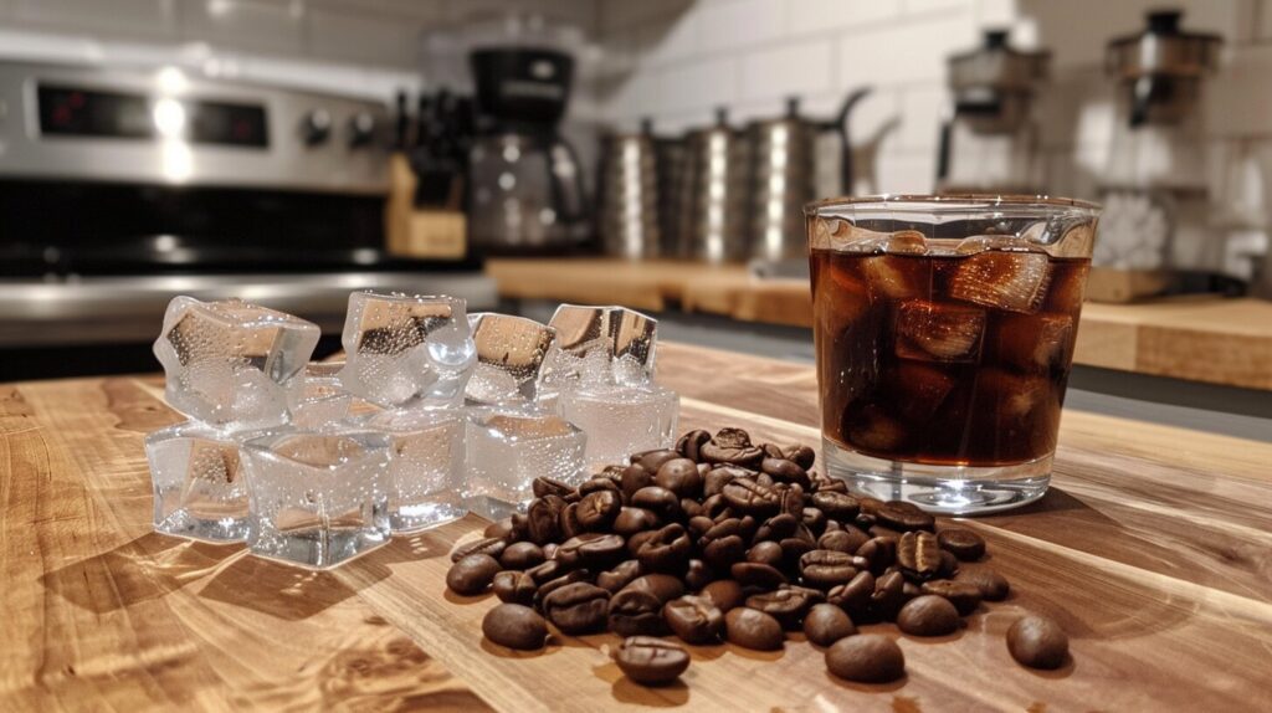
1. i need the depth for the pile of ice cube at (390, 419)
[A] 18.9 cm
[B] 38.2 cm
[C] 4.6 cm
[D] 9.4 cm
[B] 38.2 cm
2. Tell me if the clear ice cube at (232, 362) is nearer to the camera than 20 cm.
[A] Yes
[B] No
[B] No
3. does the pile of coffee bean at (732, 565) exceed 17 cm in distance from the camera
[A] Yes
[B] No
[A] Yes
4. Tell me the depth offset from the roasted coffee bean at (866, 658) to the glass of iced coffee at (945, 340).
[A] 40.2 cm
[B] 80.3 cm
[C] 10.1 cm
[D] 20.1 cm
[C] 10.1 cm
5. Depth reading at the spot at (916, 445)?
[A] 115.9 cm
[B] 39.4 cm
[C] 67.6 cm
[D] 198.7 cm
[B] 39.4 cm
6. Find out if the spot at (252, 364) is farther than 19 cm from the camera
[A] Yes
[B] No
[A] Yes
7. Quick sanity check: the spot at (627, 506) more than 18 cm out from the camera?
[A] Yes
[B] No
[A] Yes
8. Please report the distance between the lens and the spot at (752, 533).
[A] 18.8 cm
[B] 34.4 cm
[B] 34.4 cm
